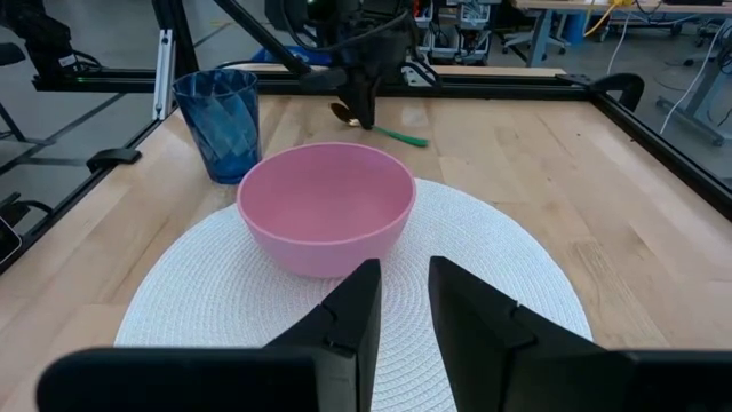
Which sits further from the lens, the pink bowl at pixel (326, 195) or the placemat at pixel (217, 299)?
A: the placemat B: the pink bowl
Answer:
B
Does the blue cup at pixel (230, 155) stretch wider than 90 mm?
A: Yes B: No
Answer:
B
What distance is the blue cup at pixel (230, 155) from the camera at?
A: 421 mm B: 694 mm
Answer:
A
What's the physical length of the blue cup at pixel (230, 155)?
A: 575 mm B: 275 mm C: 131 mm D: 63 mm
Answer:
C
